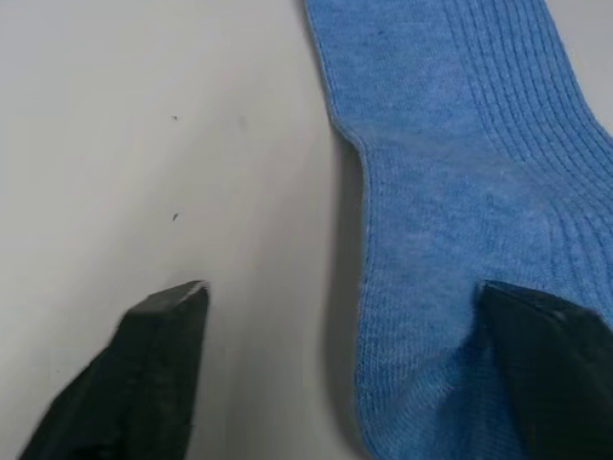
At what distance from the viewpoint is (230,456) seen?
0.290ft

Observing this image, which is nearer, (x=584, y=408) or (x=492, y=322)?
(x=584, y=408)

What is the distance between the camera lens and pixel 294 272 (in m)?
0.107

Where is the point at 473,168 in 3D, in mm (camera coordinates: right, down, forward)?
(40, -15, 116)

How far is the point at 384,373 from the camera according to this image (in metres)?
0.090

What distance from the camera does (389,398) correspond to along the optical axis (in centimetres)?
8.9

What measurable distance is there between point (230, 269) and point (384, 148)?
4.6 cm

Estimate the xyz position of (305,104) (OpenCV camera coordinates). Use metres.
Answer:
(0.000, -0.034, 0.129)

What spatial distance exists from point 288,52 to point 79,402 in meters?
0.108

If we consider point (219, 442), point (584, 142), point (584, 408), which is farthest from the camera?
point (584, 142)

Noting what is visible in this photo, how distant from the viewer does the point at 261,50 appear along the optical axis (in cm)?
13.6

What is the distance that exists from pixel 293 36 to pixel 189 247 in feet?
0.237

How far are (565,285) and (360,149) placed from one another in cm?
5.5

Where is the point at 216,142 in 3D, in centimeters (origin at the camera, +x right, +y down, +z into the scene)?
(-2.3, -2.2, 12.0)

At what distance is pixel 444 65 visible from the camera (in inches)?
5.50

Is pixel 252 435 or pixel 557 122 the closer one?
pixel 252 435

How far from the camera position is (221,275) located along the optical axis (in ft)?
0.344

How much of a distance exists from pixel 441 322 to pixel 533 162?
0.057 metres

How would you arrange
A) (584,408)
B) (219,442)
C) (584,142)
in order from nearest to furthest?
1. (584,408)
2. (219,442)
3. (584,142)

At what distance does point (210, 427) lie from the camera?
90 mm

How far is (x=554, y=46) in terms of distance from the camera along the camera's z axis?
0.473ft

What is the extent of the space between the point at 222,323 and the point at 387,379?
36mm

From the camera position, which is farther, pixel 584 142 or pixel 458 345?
pixel 584 142
